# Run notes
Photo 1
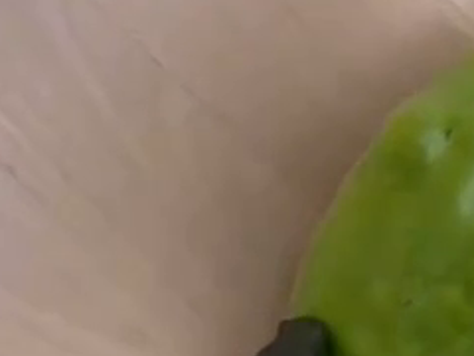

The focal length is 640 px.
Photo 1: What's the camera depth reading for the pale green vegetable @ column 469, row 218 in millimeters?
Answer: 87 millimeters
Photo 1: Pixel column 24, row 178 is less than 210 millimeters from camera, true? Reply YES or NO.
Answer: YES
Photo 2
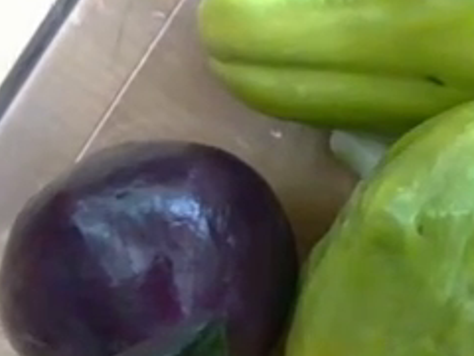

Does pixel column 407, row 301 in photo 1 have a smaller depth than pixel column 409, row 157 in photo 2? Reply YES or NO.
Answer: YES
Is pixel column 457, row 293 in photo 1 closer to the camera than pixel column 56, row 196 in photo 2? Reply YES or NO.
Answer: YES
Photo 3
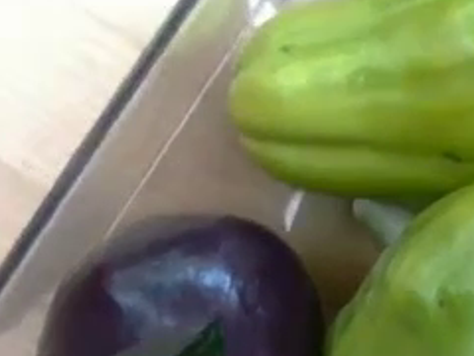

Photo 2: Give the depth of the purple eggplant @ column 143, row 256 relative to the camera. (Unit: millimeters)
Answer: 140 millimeters
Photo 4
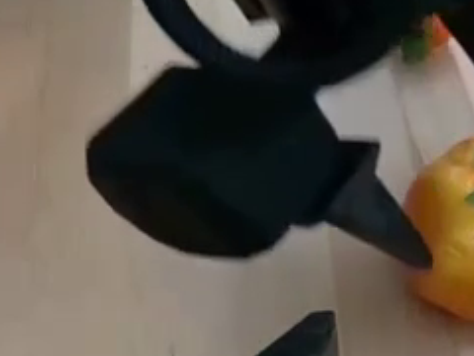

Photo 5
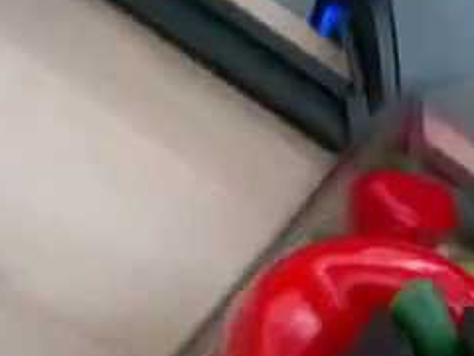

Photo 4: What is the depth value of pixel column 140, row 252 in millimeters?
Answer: 313 millimeters
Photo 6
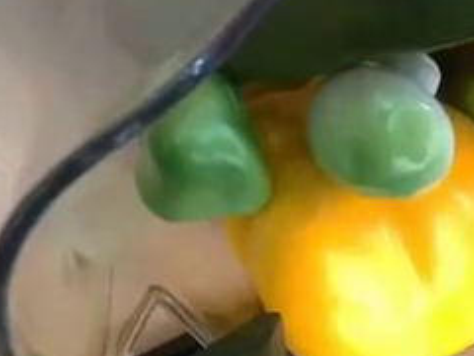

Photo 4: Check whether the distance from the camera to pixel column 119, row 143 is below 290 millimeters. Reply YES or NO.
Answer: YES
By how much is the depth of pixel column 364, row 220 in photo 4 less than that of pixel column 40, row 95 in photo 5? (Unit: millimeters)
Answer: 58 millimeters
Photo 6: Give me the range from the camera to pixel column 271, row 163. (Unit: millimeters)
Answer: 135 millimeters
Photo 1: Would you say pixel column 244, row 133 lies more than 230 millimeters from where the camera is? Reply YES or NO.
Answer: NO
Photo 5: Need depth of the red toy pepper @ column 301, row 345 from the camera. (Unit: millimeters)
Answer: 109 millimeters
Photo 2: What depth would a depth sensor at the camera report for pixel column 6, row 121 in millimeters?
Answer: 185 millimeters
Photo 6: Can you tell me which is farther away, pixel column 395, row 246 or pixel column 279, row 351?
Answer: pixel column 395, row 246
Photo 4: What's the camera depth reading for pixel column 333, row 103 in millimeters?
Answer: 338 millimeters
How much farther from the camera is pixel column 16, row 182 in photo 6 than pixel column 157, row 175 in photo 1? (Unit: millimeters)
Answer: 63 millimeters
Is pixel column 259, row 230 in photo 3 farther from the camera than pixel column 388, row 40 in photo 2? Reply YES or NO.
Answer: YES
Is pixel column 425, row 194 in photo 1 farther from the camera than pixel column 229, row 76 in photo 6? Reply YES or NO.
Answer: NO
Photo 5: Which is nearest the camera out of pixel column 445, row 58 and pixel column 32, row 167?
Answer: pixel column 32, row 167
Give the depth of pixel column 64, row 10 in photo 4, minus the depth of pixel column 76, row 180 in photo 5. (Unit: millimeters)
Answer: 166 millimeters
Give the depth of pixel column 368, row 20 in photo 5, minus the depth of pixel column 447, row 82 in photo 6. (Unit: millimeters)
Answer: 56 millimeters
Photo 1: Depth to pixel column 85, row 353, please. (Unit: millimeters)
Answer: 149 millimeters
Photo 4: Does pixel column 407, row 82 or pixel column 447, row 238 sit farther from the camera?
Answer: pixel column 407, row 82
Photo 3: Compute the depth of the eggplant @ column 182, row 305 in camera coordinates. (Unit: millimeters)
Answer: 146 millimeters
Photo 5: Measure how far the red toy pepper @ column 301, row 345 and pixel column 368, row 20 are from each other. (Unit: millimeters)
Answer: 140 millimeters
